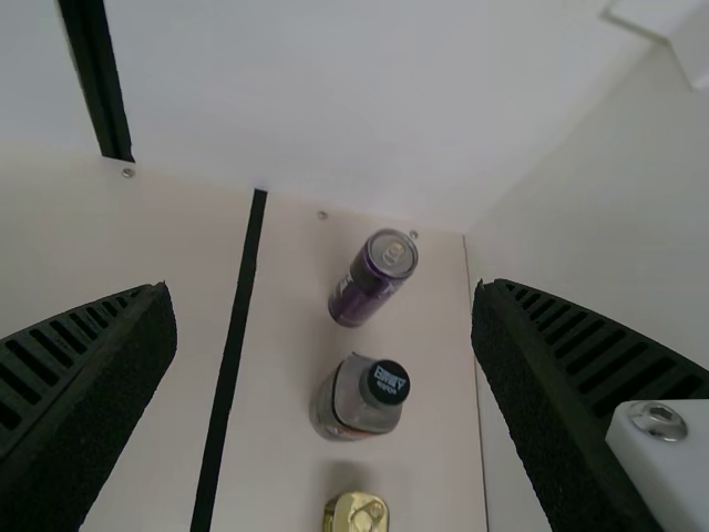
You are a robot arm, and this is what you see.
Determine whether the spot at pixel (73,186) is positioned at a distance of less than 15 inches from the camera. No
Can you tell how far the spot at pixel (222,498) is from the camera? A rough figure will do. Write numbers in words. Seventeen inches
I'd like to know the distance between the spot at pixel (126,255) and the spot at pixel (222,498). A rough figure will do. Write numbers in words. Eleven inches
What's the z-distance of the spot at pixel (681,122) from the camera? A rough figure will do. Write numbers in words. Fourteen inches
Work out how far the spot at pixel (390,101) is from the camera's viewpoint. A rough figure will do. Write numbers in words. Eighteen inches
